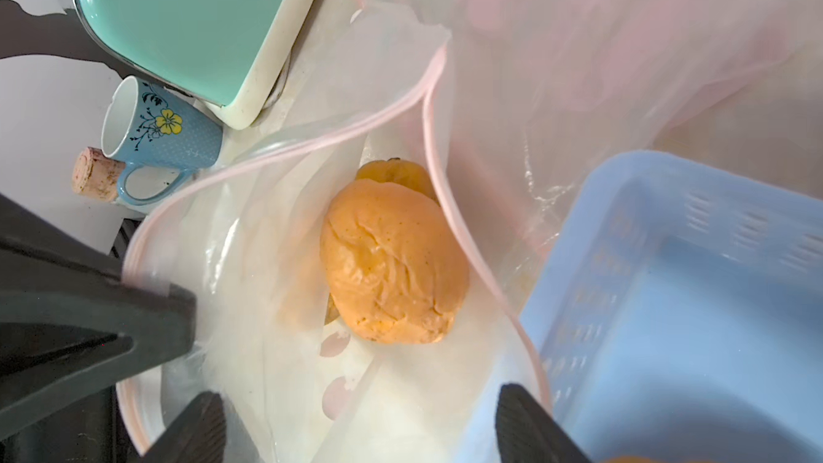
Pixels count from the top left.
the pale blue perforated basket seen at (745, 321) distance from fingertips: 0.18 meters
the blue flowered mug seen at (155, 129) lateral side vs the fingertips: left
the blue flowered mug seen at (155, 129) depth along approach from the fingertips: 0.32 meters
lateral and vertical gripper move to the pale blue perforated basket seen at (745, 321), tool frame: 0.16 meters right, then 0.04 meters down
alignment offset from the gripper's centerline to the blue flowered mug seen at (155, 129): 0.21 meters left, then 0.05 meters down
